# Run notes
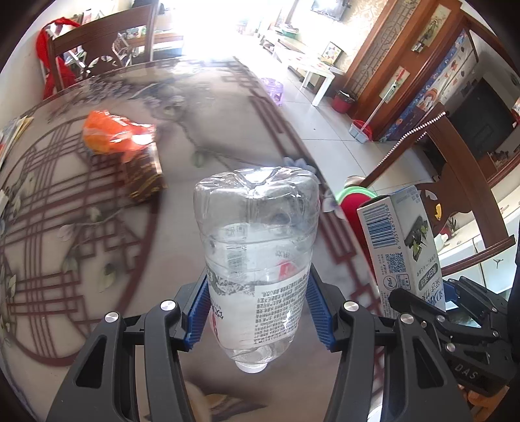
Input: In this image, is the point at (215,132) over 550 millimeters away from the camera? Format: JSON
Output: {"estimate": false}
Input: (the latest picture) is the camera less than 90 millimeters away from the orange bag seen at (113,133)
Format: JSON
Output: {"estimate": false}
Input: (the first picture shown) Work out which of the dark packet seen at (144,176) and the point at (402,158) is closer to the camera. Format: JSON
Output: {"estimate": "dark packet seen at (144,176)"}
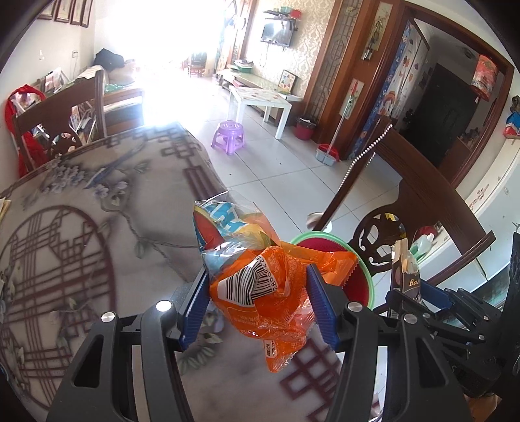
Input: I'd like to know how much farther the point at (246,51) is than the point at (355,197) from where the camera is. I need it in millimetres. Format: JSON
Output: {"estimate_mm": 970}
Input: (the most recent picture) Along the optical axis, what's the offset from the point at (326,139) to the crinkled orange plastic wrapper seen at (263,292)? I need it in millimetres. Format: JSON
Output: {"estimate_mm": -2037}
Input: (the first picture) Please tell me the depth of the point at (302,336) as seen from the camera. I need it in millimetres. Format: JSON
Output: {"estimate_mm": 189}
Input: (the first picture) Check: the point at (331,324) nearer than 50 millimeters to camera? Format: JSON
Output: {"estimate": false}
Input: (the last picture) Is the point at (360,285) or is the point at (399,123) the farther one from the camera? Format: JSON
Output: {"estimate": "point at (399,123)"}
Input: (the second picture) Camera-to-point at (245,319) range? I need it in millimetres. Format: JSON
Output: {"estimate_mm": 99}
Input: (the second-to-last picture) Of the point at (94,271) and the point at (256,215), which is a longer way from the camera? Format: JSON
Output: {"estimate": "point at (94,271)"}
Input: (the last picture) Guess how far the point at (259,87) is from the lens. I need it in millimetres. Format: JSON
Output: {"estimate_mm": 2336}
